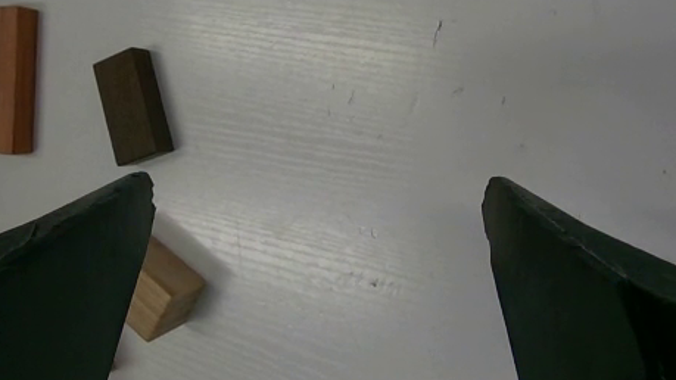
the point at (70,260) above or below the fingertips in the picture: Below.
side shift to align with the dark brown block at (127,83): 10.9 centimetres left.
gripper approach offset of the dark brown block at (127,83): 13.1 centimetres.
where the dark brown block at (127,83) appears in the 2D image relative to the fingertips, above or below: Above.
